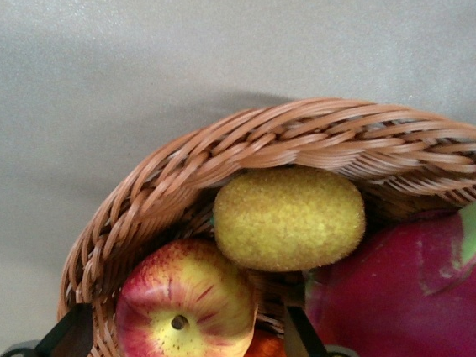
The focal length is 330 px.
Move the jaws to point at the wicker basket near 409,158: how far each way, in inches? The planar move that aligns the end effector with the wicker basket is 3.5 in to the right and 3.2 in up.
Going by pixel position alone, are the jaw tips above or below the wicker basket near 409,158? The jaw tips appear below the wicker basket near 409,158 in the photo.
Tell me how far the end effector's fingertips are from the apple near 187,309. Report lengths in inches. Straight-line range from the fingertips to the apple near 187,309: 1.0 in.
